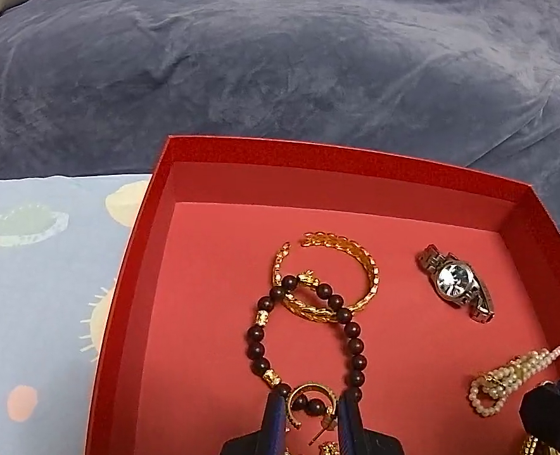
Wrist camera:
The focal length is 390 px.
### From where this photo was taken, how far away is the point at (x=168, y=220)?
8.9 in

### From where this photo was taken, how far away is the point at (x=289, y=391)?
6.3 in

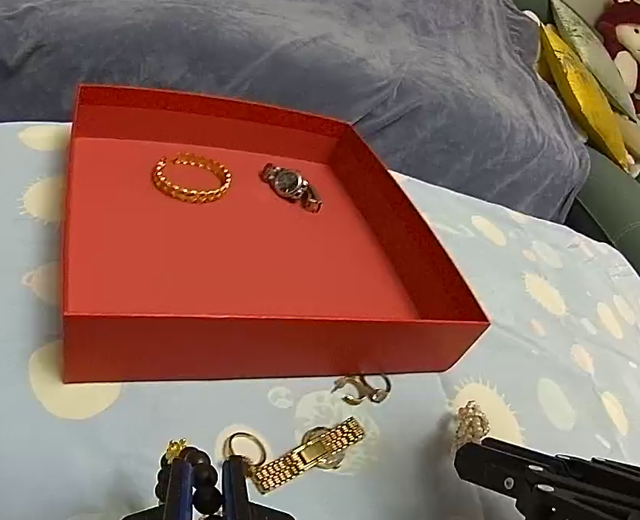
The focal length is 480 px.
### From where this photo was taken, how far away is the point at (x=533, y=86)?
51.9 in

### From where this photo was taken, how far away is the point at (x=252, y=407)?
9.0 in

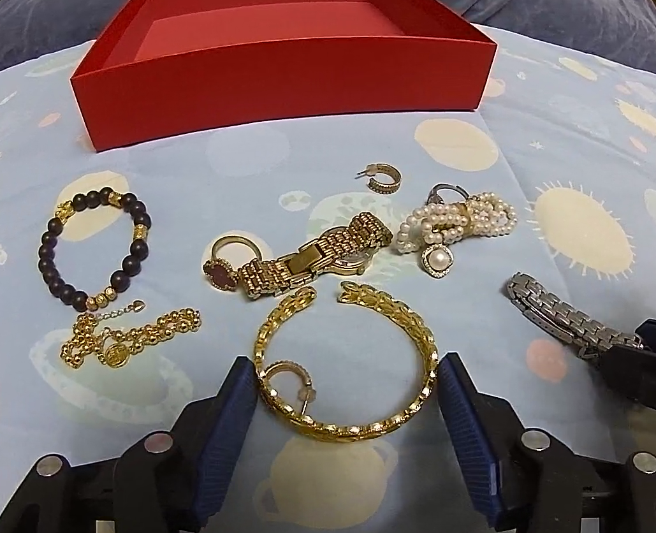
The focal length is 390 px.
### From where this photo was taken, how far away is the point at (x=564, y=284)?
6.1 in

### From where this photo was taken, how far away is the point at (x=607, y=467)?
2.5 in

